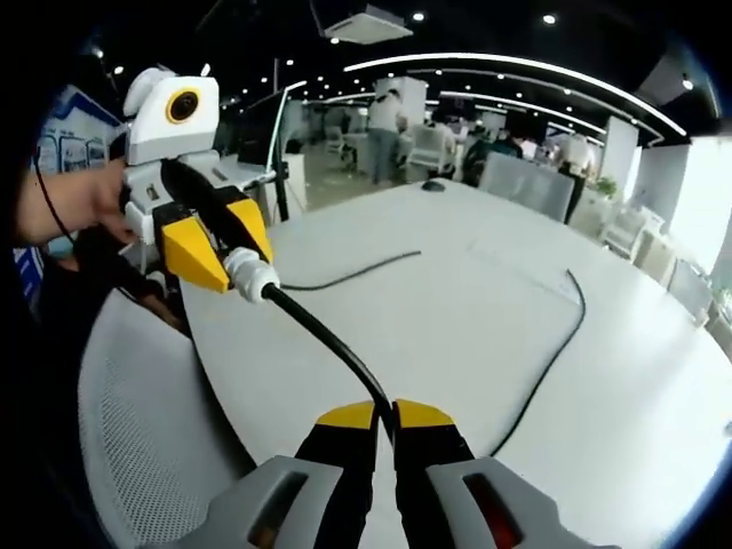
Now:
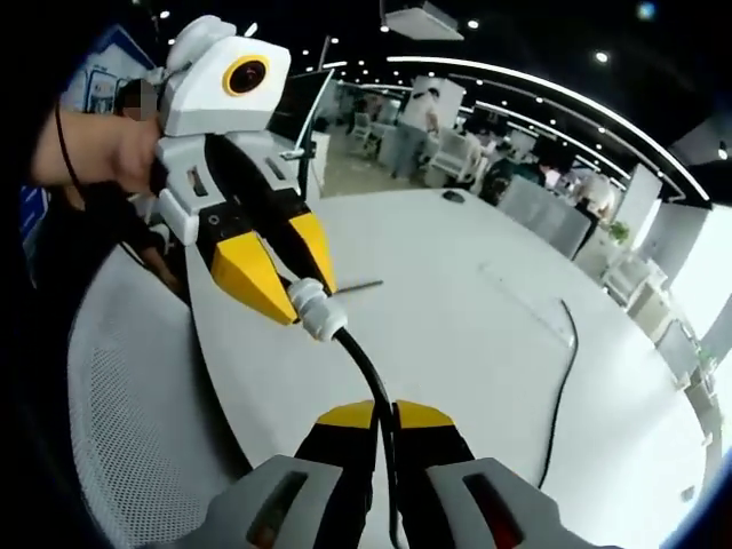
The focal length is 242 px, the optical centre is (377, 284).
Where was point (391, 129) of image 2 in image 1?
[363, 137]
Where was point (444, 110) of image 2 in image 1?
[411, 107]
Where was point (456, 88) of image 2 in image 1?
[418, 83]
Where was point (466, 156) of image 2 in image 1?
[440, 146]
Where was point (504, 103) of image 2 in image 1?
[468, 87]
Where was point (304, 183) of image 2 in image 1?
[284, 204]
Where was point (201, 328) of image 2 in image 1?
[203, 354]
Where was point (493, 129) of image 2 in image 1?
[463, 115]
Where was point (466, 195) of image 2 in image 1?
[445, 182]
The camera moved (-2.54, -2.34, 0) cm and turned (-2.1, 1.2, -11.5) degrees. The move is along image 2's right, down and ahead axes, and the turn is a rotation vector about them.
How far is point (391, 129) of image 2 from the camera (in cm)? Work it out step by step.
Match in image 1: (363, 137)
Lens distortion: too large to triangulate
Depth by eye ≈ 354.8 cm
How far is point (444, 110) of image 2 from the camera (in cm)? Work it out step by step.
Match in image 1: (411, 107)
Lens distortion: too large to triangulate
Depth by eye ≈ 415.5 cm
